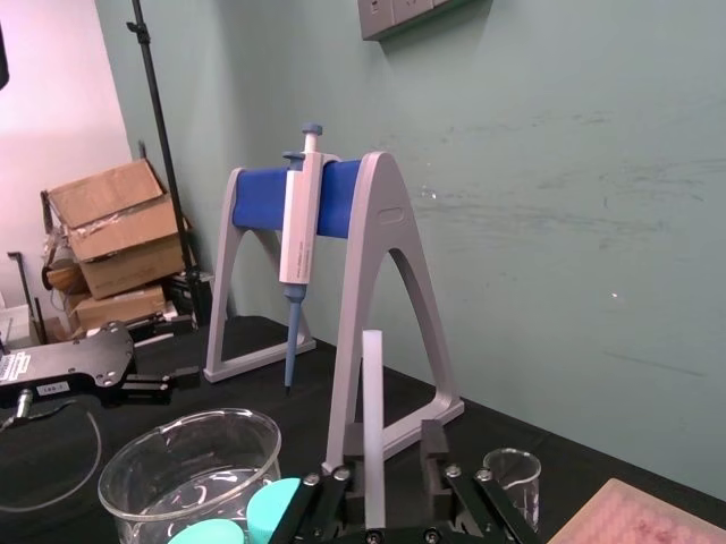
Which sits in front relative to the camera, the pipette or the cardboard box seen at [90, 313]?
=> The pipette.
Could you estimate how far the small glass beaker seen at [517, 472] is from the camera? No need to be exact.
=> 33 centimeters.
